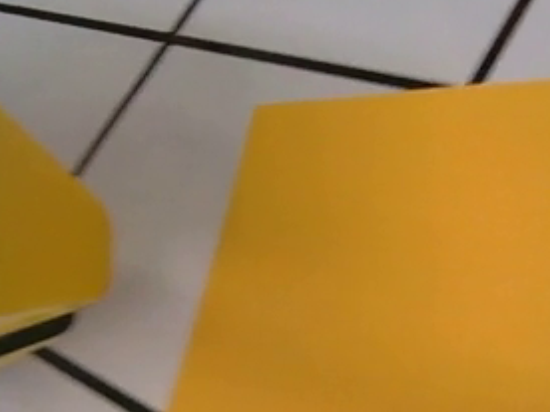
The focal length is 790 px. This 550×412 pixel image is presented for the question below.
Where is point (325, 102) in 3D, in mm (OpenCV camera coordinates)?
(11, -22, 177)

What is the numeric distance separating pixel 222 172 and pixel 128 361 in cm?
5.5

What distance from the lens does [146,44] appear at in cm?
25.0

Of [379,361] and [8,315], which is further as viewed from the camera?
[379,361]

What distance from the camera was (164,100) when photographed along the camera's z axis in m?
0.232

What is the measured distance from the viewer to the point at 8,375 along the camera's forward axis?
0.198 meters

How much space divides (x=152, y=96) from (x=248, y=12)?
37mm

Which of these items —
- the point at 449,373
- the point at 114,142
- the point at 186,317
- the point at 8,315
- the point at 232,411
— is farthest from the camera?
the point at 114,142

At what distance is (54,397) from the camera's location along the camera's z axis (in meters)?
0.188

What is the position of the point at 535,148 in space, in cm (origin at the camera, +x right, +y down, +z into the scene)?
(4.5, -1.0, 14.1)

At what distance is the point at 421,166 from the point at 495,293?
3.2cm

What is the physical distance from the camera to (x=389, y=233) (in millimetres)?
153

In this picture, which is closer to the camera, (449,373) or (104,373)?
(449,373)

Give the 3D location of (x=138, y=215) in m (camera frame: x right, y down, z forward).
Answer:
(-0.037, 0.003, 0.211)

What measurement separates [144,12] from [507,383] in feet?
0.587

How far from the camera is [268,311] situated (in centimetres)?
16.2

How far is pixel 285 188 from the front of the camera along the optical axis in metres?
0.174

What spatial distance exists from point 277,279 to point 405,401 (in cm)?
4.0

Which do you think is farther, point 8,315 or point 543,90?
point 543,90

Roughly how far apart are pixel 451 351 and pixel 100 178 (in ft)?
0.408

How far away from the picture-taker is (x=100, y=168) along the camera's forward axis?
0.747 ft

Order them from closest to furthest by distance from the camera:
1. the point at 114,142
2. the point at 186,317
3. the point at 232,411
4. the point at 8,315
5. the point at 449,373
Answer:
the point at 8,315
the point at 449,373
the point at 232,411
the point at 186,317
the point at 114,142

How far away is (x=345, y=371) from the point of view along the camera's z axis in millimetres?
146
